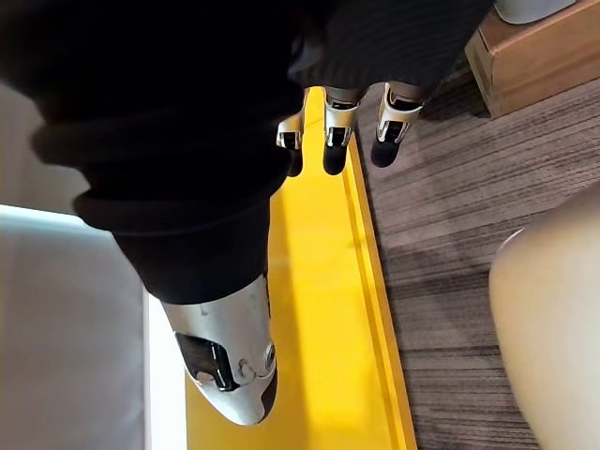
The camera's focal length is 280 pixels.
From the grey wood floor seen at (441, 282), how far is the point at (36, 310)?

Best guess: 94.7 centimeters.

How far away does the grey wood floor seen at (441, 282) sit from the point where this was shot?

The camera is 56.8 centimeters from the grey wood floor seen at (441, 282).

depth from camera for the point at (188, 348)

6.5 centimeters from the camera.

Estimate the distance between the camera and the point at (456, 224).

Its depth is about 57.3 centimeters.

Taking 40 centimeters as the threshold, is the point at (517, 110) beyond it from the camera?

Yep.

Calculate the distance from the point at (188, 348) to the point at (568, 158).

About 68.2 centimeters, straight-line.

